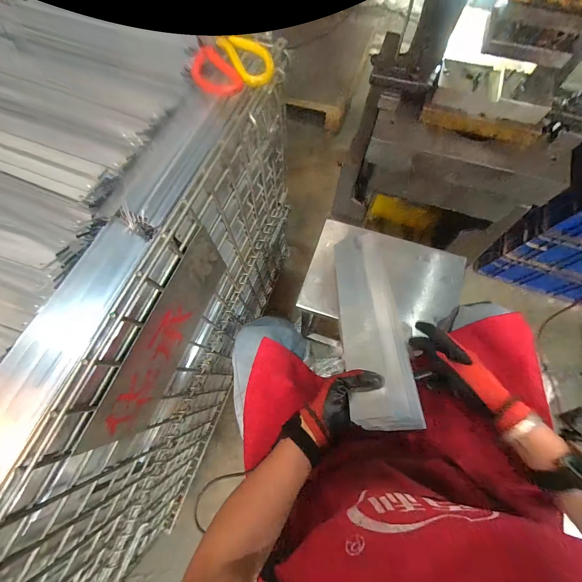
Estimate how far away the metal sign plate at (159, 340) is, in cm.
40.1
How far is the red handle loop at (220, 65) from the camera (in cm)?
36.4
